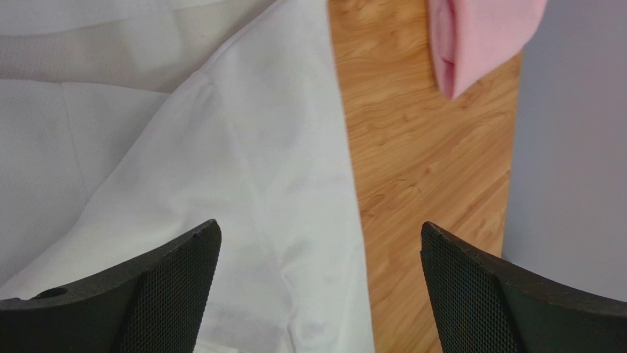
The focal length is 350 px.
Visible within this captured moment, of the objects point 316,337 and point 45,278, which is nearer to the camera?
point 45,278

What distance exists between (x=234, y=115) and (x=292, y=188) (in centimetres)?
7.2

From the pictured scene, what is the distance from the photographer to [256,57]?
0.695 feet

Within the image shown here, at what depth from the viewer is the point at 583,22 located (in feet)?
1.593

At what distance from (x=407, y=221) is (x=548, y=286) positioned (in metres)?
0.310

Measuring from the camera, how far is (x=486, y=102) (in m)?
0.453

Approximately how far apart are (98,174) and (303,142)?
130 millimetres

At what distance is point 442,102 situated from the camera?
37.6 cm

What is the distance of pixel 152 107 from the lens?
7.01 inches

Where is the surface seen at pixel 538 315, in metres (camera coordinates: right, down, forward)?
(0.044, 0.027, 0.065)

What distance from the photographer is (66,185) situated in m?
0.160

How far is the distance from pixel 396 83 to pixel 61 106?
0.820 feet

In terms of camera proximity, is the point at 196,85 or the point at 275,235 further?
the point at 275,235

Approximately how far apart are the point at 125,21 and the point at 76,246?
10.9 centimetres

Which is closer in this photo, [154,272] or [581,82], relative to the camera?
[154,272]

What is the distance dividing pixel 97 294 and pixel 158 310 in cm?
2.4

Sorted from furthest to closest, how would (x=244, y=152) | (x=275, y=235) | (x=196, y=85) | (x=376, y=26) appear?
(x=376, y=26), (x=275, y=235), (x=244, y=152), (x=196, y=85)

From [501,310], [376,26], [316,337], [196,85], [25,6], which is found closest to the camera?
[501,310]

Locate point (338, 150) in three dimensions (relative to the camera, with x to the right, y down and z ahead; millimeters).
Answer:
(20, -21, 280)

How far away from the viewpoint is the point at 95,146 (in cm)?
16.5

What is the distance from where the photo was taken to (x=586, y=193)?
568 millimetres

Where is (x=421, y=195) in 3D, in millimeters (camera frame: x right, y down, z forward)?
(123, 22, 392)

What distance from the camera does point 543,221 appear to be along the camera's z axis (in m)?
0.643
